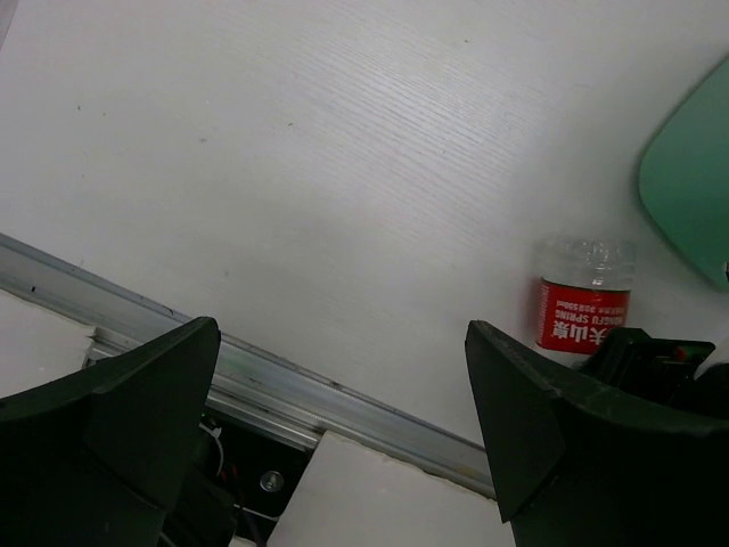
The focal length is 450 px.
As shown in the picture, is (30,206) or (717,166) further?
(717,166)

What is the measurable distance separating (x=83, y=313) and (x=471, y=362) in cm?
34.0

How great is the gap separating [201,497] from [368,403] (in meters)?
0.16

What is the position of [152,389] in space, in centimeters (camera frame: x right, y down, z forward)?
(-4.8, 2.6, 10.4)

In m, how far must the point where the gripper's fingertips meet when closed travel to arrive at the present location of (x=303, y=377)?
0.25

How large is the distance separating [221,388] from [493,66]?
0.34 meters

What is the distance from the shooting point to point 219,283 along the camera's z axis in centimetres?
36.4

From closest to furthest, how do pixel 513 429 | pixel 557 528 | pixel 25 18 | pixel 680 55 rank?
pixel 557 528, pixel 513 429, pixel 25 18, pixel 680 55

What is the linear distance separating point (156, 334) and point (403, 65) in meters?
0.29

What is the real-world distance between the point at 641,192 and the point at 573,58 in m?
0.12

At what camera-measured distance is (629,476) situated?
6.1 cm

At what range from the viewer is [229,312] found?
1.210 feet

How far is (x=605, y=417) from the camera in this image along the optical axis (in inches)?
2.74

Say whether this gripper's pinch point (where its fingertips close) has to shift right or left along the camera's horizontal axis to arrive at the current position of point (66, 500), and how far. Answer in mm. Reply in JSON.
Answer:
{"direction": "left", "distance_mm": 43}

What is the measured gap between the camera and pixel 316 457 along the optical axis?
0.39 metres

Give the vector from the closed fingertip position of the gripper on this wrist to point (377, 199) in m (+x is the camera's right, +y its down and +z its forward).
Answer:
(0.023, -0.080, 0.212)

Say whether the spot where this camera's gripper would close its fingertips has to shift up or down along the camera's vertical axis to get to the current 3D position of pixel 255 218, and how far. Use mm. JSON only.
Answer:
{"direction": "up", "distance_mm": 64}

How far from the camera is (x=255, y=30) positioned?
1.093ft

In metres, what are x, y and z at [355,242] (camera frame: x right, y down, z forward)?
(0.000, -0.029, 0.366)

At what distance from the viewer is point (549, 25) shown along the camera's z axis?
0.35 m

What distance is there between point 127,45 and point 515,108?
11.87 inches

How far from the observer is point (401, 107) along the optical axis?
35.0cm

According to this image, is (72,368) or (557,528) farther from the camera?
(72,368)

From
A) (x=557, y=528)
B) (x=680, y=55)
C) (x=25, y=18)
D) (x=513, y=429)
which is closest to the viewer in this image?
(x=557, y=528)

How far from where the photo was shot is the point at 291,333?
376 mm

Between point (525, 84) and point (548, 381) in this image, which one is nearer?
point (548, 381)

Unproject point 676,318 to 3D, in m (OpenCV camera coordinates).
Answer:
(0.288, 0.037, 0.398)
